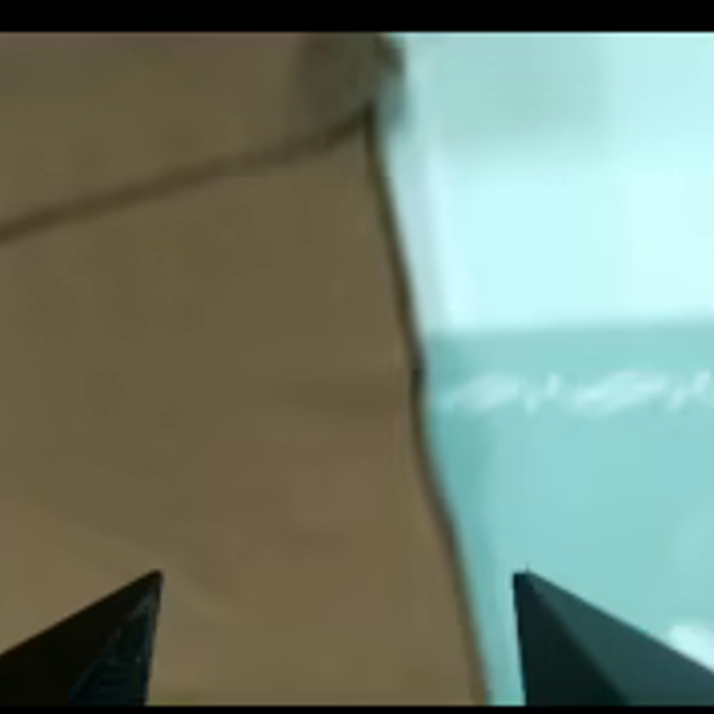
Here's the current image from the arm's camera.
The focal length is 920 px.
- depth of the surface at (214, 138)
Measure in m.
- 0.27 meters
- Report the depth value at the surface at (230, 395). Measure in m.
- 0.29 meters
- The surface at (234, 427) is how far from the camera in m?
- 0.29 meters
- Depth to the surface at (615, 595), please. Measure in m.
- 0.27 meters
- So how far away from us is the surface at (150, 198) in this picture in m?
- 0.28 meters
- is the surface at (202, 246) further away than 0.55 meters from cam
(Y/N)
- N
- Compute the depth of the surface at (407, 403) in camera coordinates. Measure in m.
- 0.27 meters
